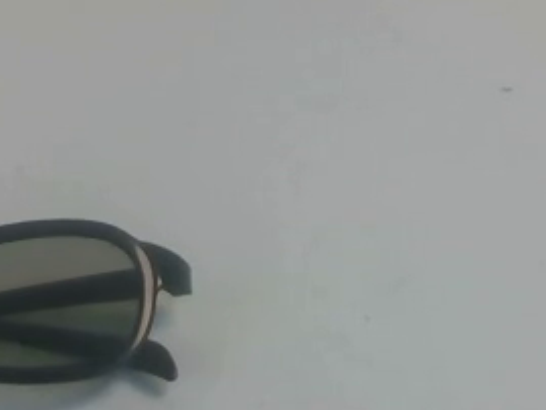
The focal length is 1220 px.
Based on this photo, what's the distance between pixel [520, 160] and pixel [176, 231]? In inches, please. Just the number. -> 4.3
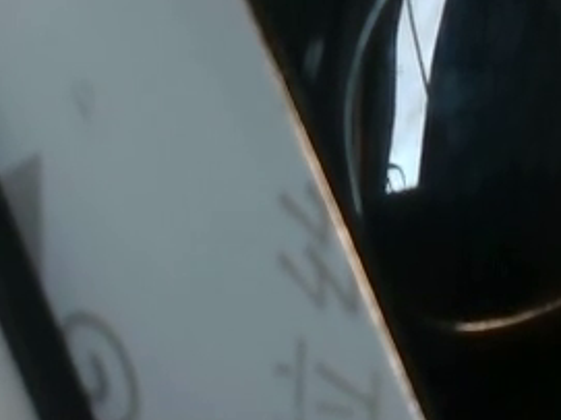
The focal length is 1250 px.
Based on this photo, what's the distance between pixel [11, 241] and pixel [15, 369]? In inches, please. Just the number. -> 0.4
